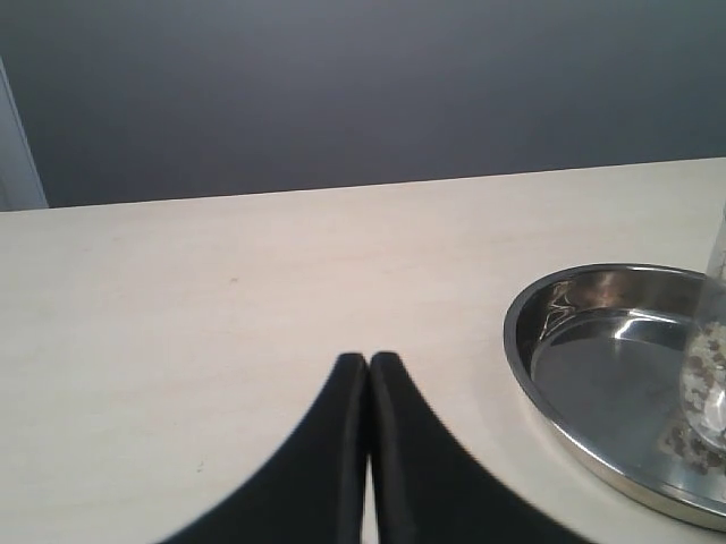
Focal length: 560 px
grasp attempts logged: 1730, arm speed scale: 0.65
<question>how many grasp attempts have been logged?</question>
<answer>1730 grasp attempts</answer>
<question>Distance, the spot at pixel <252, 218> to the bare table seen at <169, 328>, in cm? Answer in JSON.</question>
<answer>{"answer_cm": 19.2}</answer>
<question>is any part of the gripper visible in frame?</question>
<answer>Yes, at the bottom edge.</answer>
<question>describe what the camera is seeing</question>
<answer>A pale wood-look tabletop against a dark grey background, with black gripper fingers at the bottom and a shiny round metal tray or pan on the right holding a partly cut-off, speckled clear object.</answer>
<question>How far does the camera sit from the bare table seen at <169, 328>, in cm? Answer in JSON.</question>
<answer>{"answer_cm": 42.2}</answer>
